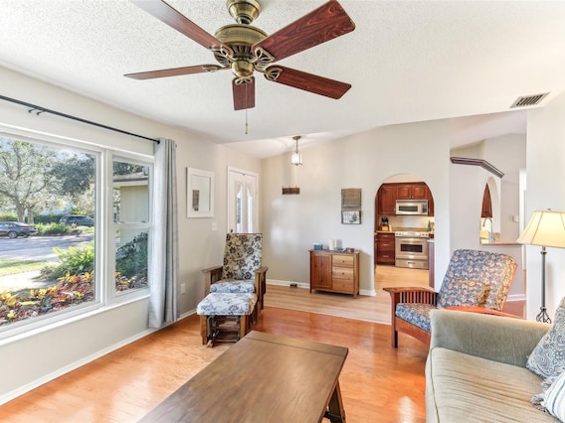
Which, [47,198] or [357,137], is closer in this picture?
[47,198]

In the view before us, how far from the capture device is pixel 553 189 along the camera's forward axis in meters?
2.49

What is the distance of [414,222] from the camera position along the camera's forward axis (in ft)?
25.0

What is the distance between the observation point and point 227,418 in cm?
117

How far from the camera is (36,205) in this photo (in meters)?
2.34

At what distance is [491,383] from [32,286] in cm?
328

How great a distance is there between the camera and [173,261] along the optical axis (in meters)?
3.27

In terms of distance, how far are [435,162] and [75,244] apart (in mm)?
4779

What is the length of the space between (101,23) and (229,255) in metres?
2.88

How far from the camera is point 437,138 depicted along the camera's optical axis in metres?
4.36

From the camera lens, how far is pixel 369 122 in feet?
10.8

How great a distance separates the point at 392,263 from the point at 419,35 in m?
6.69

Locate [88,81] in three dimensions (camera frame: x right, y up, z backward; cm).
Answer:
(-155, 104, -225)

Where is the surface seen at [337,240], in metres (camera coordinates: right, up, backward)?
(1.00, -0.53, -5.09)

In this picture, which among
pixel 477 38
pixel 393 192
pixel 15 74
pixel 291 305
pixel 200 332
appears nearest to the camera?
pixel 477 38

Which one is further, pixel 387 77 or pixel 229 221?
pixel 229 221

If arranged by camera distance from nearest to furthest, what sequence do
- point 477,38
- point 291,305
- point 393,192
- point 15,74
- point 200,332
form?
point 477,38 < point 15,74 < point 200,332 < point 291,305 < point 393,192

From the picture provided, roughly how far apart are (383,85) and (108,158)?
106 inches

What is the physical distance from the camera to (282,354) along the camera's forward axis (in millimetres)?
1694

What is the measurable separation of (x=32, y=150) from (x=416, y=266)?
7.52 m

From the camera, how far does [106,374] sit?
7.82ft

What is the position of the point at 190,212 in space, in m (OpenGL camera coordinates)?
(-1.24, -0.02, -3.80)
